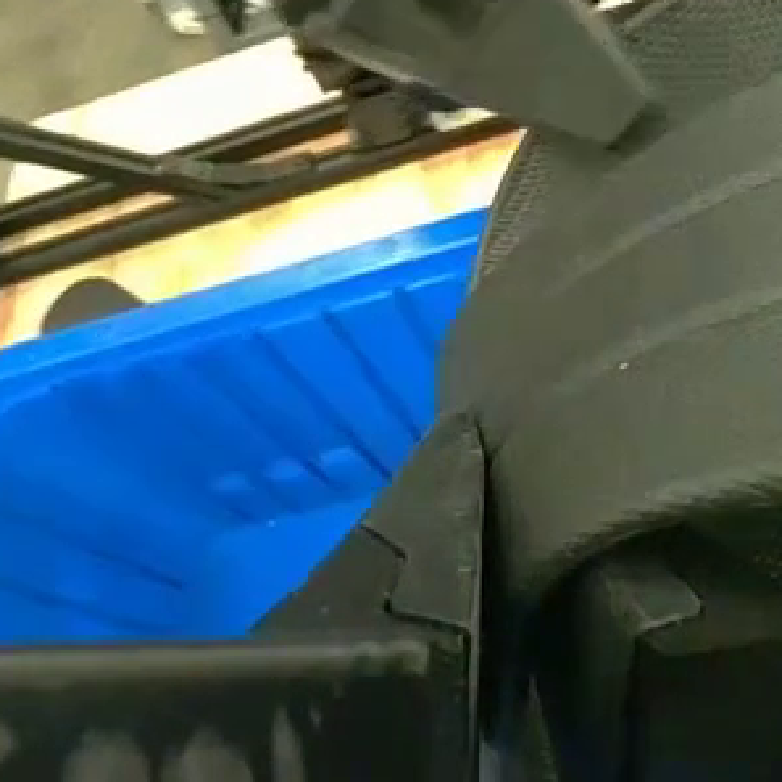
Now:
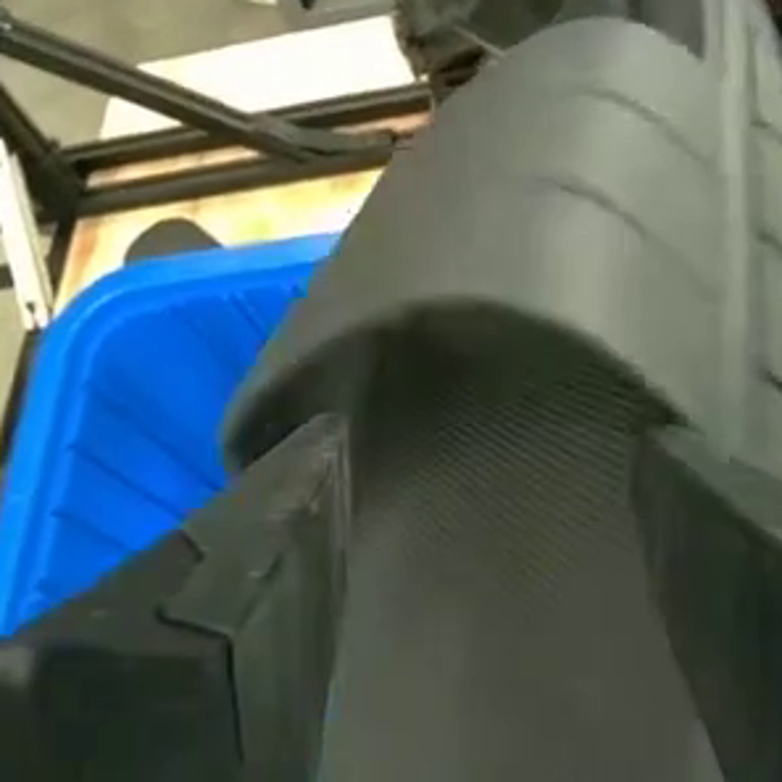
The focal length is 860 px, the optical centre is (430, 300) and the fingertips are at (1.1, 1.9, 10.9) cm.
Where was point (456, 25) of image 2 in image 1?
[323, 36]
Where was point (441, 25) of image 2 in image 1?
[306, 37]
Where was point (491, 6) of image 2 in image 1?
[362, 11]
